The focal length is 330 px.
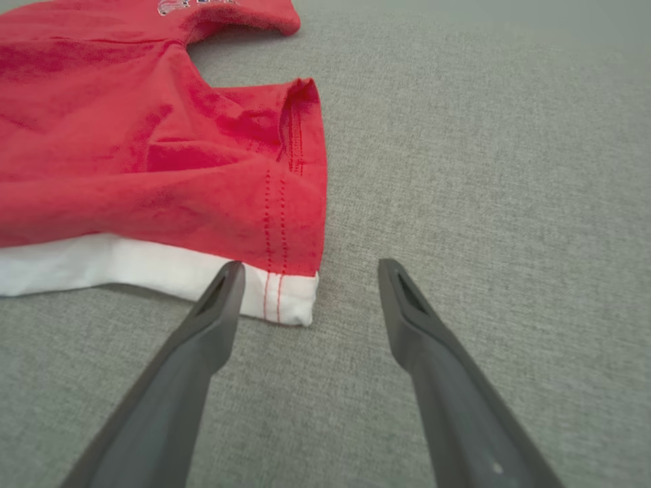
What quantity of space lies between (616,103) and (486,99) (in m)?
0.083

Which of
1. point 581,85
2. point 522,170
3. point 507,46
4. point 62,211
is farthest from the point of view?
point 507,46

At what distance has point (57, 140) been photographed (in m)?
0.146

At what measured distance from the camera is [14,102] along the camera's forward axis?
0.155m

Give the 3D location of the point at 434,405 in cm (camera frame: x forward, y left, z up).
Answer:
(7.0, -2.2, -3.3)

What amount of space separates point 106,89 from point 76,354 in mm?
135

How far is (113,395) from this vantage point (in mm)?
106

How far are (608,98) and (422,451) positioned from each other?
23.6cm

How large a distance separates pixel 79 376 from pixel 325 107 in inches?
6.68

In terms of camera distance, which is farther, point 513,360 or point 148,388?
point 513,360

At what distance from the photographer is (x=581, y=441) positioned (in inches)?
4.22

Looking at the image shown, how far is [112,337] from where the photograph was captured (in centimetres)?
11.5

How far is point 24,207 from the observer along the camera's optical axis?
0.110m

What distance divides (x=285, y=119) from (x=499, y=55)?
172 millimetres

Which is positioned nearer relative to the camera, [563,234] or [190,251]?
[190,251]

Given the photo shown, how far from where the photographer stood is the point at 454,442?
0.063 meters

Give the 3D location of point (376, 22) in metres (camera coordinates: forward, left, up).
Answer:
(0.265, -0.039, 0.175)

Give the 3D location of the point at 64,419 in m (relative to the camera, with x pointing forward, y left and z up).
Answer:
(0.102, 0.086, -0.058)

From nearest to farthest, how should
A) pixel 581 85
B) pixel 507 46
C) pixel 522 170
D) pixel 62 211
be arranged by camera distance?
pixel 62 211 < pixel 522 170 < pixel 581 85 < pixel 507 46

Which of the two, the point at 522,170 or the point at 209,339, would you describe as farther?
the point at 522,170

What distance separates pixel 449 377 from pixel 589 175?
15.4 centimetres

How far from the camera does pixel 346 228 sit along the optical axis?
0.143 m

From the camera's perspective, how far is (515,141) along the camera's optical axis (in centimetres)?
18.0
